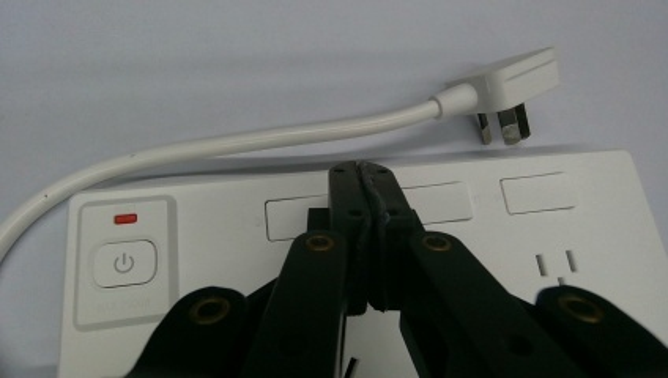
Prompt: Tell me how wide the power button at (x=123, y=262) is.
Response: About 12 mm.

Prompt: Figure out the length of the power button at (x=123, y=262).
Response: About 17 mm.

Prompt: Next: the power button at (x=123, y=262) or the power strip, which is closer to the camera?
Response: The power button.

